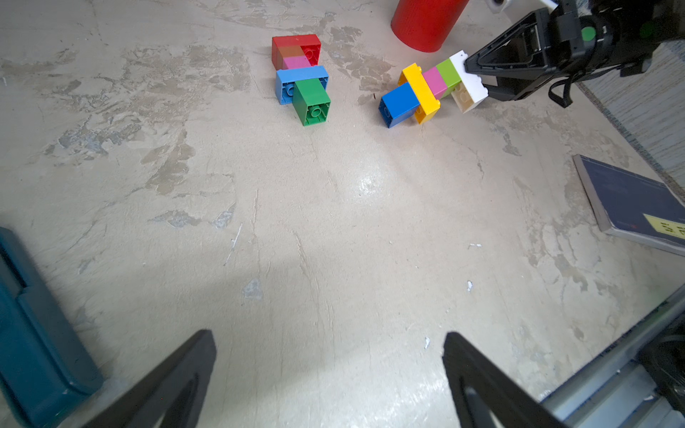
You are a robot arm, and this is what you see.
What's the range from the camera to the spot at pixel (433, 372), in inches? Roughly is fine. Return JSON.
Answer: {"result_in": 8}
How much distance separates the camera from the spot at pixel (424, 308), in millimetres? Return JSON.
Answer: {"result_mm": 235}
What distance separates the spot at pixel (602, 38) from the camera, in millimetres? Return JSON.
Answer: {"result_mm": 255}
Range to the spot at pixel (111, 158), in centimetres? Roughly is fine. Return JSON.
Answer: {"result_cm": 23}
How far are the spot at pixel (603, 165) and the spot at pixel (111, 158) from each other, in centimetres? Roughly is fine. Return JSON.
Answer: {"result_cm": 69}
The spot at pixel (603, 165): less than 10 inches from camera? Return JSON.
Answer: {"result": false}
